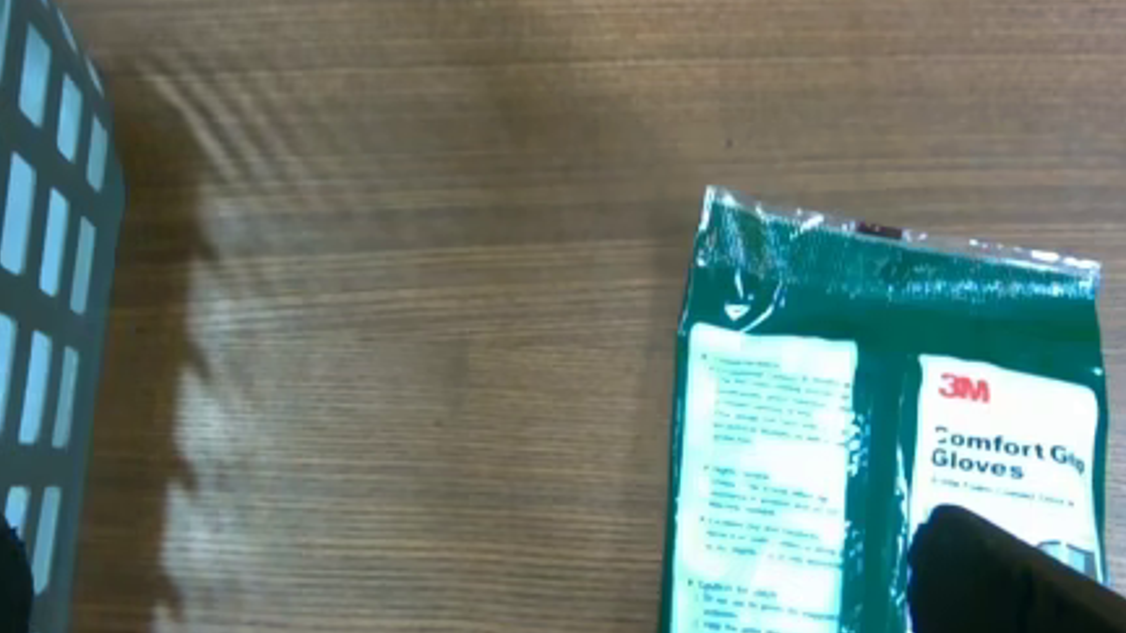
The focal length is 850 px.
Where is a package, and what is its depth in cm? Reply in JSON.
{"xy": [890, 392], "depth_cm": 26.0}
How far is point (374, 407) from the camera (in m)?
0.28
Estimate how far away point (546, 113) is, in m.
0.30
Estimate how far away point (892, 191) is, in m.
0.29
